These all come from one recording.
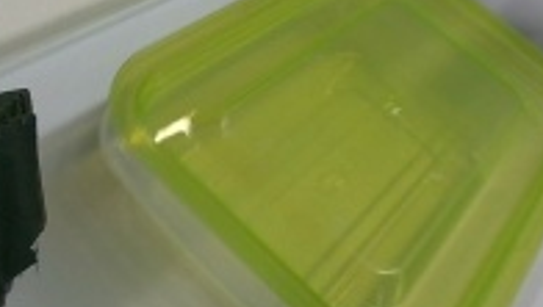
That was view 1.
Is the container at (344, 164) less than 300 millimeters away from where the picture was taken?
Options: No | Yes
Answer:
Yes
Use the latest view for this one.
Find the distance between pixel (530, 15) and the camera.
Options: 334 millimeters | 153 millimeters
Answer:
334 millimeters
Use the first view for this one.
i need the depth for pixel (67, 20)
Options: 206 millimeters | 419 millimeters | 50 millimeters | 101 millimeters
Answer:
206 millimeters
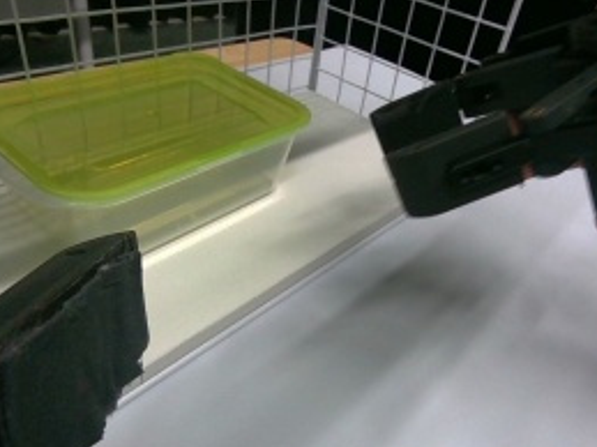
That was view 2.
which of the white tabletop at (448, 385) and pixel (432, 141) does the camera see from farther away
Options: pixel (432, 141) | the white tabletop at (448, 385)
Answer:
the white tabletop at (448, 385)
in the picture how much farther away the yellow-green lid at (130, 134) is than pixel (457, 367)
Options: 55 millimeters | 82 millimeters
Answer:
82 millimeters
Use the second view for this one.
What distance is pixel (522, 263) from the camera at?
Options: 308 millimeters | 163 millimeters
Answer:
308 millimeters
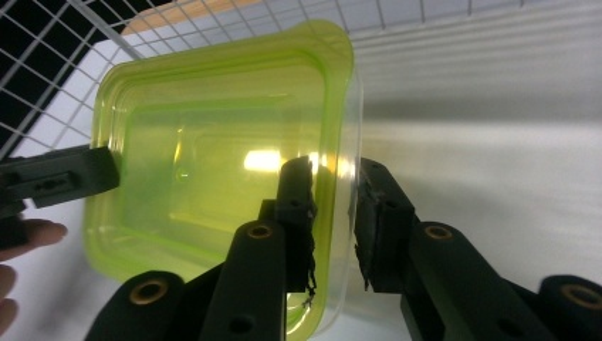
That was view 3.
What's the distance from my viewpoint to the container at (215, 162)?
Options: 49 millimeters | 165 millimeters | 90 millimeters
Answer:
165 millimeters
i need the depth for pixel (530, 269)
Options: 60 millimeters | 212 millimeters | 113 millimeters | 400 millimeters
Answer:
113 millimeters
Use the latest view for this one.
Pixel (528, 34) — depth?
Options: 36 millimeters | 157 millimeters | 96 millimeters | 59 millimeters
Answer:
157 millimeters
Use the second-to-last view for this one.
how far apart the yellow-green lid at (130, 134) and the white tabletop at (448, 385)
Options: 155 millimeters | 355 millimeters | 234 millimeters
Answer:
234 millimeters
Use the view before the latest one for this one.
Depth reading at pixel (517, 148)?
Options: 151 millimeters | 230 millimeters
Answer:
151 millimeters
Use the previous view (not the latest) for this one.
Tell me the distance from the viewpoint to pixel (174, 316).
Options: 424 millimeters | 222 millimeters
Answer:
222 millimeters
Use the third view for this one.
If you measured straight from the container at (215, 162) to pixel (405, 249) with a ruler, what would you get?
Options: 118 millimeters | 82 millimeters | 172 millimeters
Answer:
118 millimeters
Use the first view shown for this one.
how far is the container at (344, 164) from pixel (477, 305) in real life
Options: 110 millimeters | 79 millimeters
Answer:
79 millimeters
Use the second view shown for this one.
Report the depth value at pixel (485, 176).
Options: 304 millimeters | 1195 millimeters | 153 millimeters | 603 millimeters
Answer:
153 millimeters
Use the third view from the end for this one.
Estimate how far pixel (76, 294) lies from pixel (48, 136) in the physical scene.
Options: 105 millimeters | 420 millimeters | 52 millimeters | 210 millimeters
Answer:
52 millimeters
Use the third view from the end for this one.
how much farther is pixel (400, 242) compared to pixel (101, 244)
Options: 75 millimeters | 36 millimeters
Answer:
36 millimeters
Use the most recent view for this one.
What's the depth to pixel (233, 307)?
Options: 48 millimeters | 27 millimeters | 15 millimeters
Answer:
48 millimeters
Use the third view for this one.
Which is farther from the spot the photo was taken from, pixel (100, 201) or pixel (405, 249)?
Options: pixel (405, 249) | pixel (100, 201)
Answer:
pixel (100, 201)
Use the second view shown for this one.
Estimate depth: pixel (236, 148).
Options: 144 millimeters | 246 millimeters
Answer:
246 millimeters
